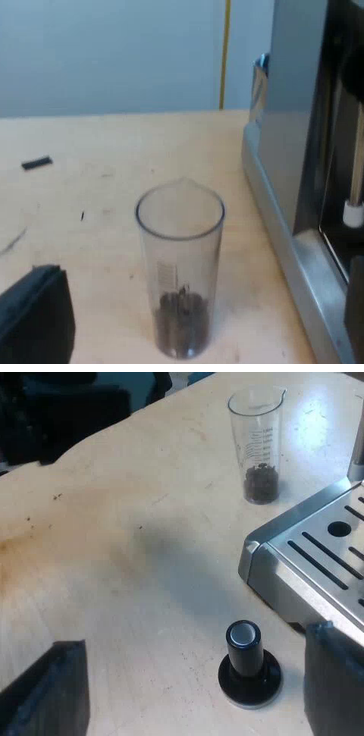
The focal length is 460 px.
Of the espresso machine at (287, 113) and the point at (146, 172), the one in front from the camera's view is the espresso machine at (287, 113).
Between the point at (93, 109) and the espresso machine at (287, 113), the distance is 79 cm.
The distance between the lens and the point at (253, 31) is 99 cm.
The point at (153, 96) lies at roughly 106 cm from the camera.
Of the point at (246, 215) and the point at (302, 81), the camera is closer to the point at (302, 81).
